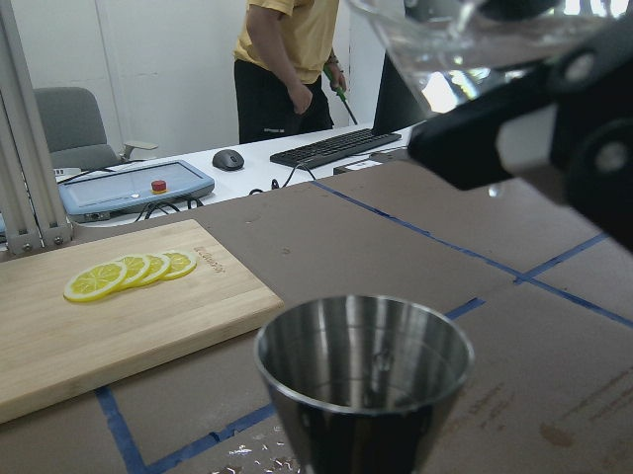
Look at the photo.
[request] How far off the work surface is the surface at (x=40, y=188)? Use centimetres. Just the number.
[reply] 7.3
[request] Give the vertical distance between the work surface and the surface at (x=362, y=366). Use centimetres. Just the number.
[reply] 15.4
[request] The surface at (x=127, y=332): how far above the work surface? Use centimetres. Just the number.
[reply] 1.5
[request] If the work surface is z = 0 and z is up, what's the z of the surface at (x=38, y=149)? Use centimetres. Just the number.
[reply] 11.7
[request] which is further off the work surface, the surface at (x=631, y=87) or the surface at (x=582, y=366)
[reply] surface at (x=631, y=87)
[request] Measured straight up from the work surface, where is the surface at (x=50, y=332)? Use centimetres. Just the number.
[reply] 1.5
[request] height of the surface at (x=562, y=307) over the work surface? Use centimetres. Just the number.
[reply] 0.0
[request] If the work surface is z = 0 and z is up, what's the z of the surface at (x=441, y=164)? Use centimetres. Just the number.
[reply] 21.7
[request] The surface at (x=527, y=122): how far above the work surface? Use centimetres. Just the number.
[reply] 23.0
